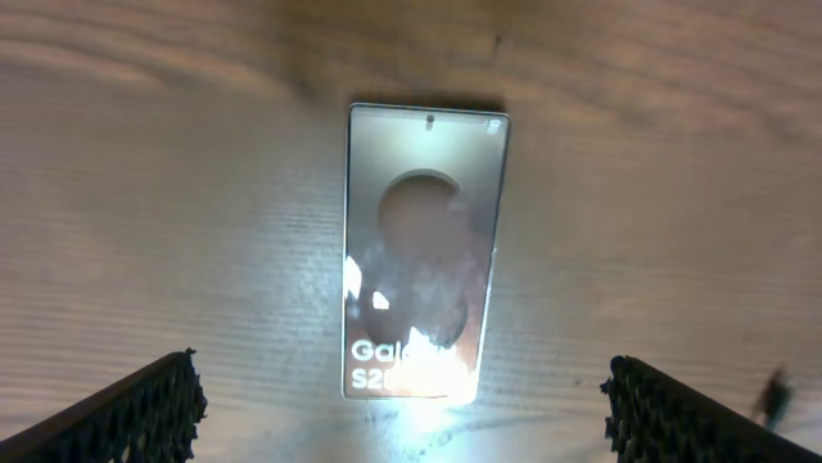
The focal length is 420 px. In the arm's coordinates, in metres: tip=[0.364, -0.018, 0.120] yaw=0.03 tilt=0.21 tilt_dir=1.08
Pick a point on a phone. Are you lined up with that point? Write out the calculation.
Phone: at (427, 152)
Spot straight below the gripper: (387, 229)
Offset right in the image ≈ 0.019 m
Offset up in the image ≈ 0.040 m
Image right, in the arm's axes = (cos(yaw), sin(yaw)) = (cos(0.03), sin(0.03)) = (1.000, 0.030)
Image up, in the arm's axes = (-sin(yaw), cos(yaw)) = (-0.030, 1.000)
Move = offset right × image right + offset up × image up = 0.019 × (1.000, 0.030) + 0.040 × (-0.030, 1.000) = (0.018, 0.041) m
Goal = tip + move = (0.364, -0.018) + (0.018, 0.041) = (0.382, 0.023) m
Length of the move = √(0.018² + 0.041²) = 0.045 m
Lined up (within 0.02 m)? 0.045 ≥ 0.02, so no
